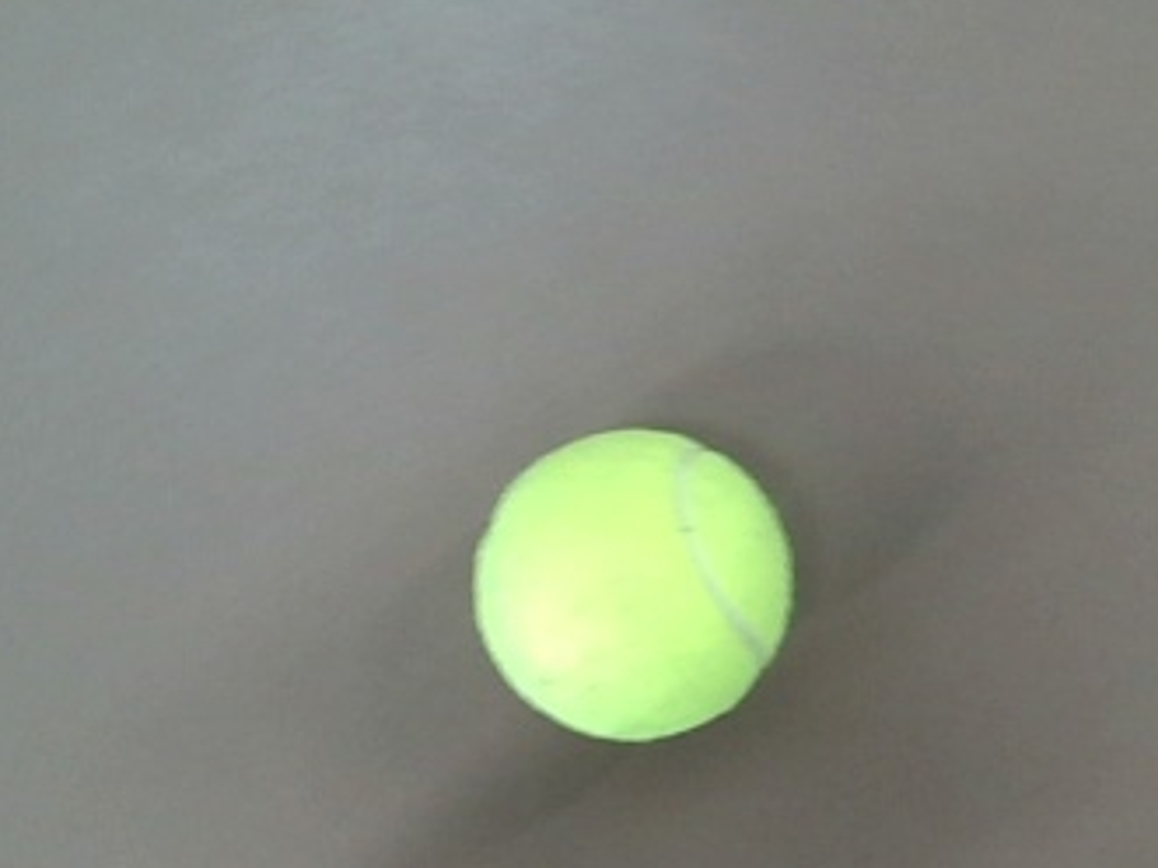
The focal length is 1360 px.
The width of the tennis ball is 6 centimetres.
